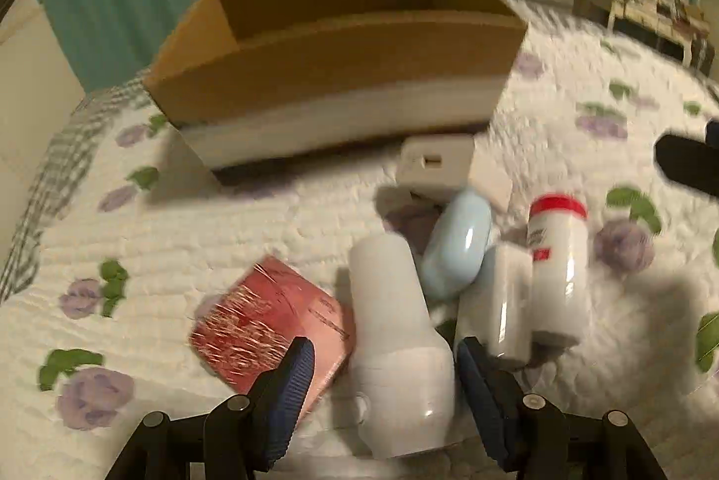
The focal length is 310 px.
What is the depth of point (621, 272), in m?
0.141
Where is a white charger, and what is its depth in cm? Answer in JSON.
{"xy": [435, 165], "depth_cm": 15.0}
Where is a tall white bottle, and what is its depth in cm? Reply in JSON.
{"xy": [396, 352], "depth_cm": 10.2}
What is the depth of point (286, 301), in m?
0.144
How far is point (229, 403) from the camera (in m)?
0.072
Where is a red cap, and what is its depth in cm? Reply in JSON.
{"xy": [559, 205], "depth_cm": 13.9}
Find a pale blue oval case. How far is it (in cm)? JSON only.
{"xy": [458, 249], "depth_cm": 12.7}
